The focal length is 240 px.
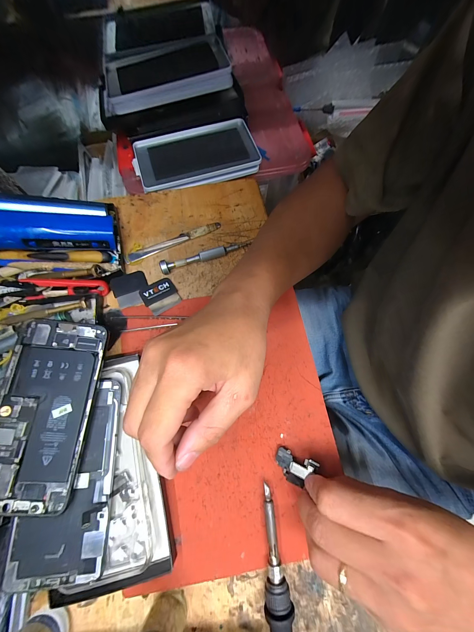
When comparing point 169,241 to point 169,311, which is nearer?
point 169,311

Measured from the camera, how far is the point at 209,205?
328 mm

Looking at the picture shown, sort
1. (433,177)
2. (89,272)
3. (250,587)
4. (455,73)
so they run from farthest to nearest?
1. (89,272)
2. (433,177)
3. (250,587)
4. (455,73)

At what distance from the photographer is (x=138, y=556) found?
19.5 centimetres

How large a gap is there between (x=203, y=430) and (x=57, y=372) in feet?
0.498

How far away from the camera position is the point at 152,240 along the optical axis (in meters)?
0.309

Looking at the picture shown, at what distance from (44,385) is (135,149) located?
1.152 feet

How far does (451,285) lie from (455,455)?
9.08 inches

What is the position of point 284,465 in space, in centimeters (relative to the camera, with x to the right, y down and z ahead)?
(4.4, 13.8, 22.0)

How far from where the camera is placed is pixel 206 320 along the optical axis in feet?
0.572

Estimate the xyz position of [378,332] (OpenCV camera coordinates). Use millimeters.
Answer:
(193, 22, 326)

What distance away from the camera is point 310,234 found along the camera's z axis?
256 mm

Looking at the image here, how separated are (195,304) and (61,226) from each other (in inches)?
6.51

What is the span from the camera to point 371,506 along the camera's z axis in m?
0.156

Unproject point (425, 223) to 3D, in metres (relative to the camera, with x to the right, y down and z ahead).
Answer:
(0.194, -0.095, 0.245)

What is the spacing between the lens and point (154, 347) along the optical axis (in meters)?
0.156

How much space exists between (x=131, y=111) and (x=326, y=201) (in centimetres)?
30.6

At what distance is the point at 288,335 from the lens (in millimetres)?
267

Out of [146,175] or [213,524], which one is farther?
[146,175]

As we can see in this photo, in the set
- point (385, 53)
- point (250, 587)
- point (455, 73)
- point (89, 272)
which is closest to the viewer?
point (455, 73)

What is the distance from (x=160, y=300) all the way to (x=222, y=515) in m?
0.220

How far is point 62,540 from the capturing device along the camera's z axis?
0.193 meters

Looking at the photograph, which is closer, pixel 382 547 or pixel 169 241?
pixel 382 547
